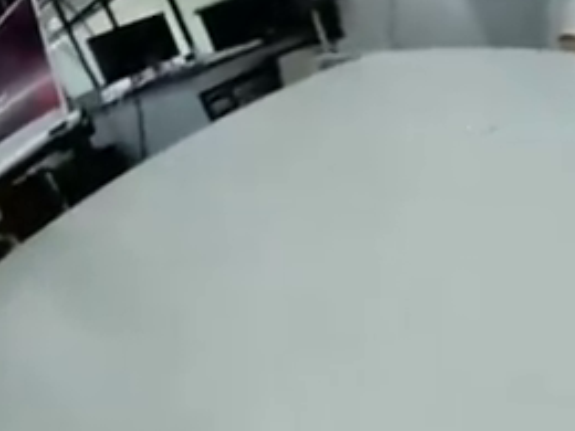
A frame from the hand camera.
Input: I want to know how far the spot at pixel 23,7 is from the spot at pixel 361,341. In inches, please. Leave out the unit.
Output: 28.7
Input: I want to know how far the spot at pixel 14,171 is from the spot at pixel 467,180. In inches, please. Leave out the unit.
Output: 24.1
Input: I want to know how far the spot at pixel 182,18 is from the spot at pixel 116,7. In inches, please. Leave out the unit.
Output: 32.9
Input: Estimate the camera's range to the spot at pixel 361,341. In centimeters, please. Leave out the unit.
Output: 21.2
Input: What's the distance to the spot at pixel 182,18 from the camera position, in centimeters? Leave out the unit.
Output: 387.9
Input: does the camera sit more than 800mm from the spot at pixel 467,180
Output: no
